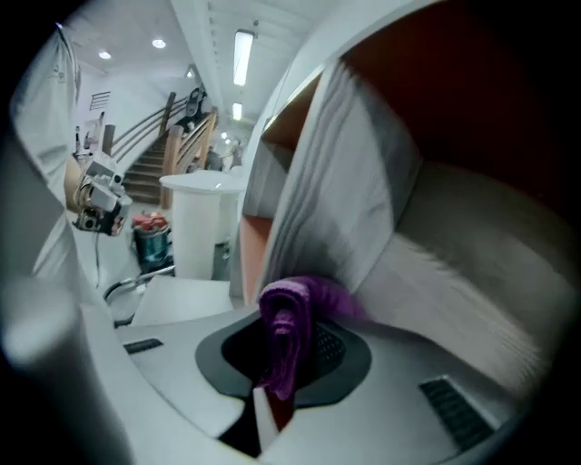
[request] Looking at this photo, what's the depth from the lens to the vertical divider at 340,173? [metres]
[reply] Approx. 0.078m
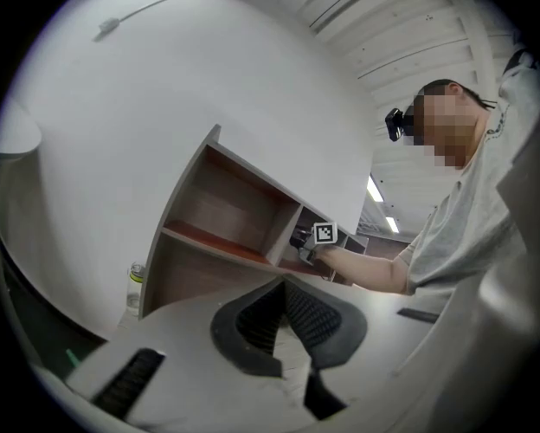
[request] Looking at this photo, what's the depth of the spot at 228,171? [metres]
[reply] Approx. 0.392m
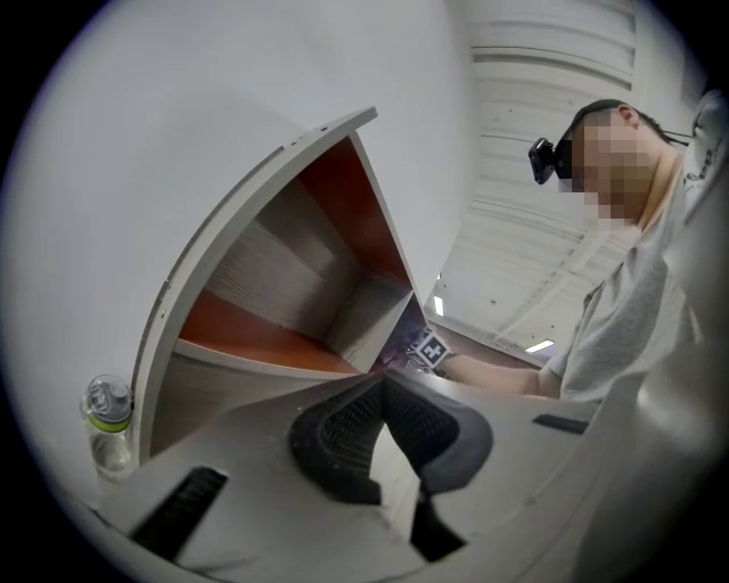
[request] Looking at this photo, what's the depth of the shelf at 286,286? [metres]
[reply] Approx. 0.272m
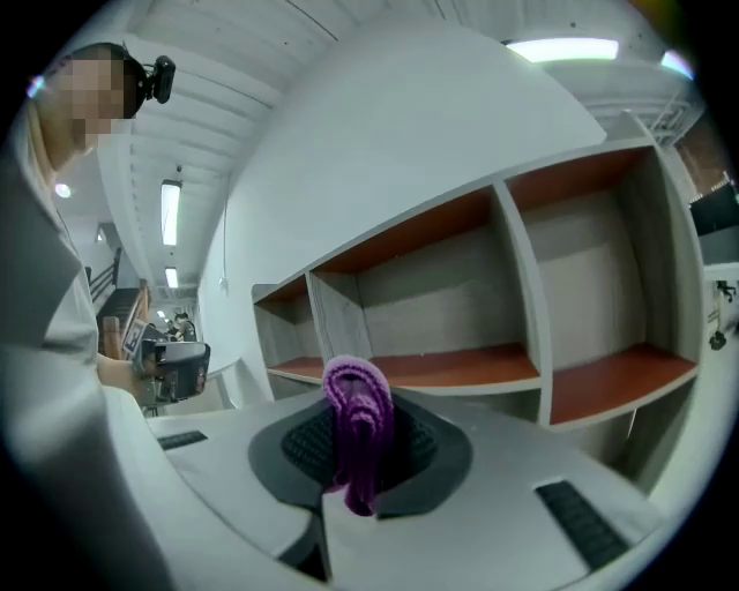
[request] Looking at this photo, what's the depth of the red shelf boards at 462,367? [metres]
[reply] Approx. 0.214m
